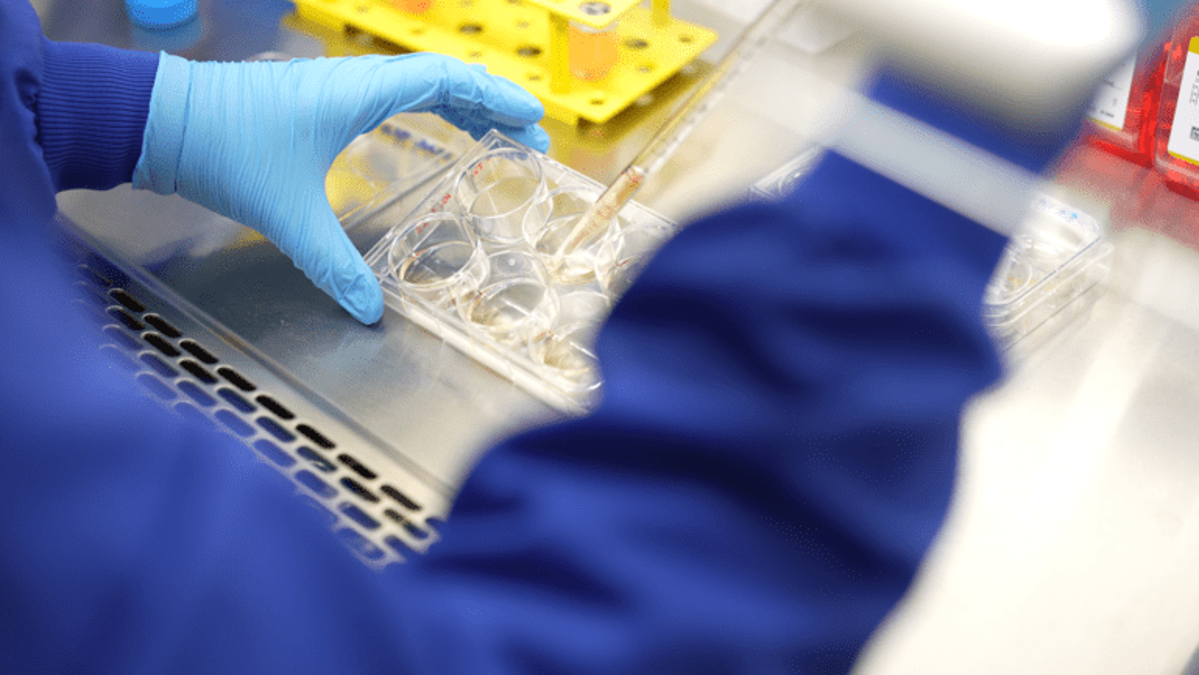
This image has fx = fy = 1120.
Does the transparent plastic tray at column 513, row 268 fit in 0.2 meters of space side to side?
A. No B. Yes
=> B
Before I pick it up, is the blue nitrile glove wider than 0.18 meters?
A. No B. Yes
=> A
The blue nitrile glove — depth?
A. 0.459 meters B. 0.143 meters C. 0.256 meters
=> A
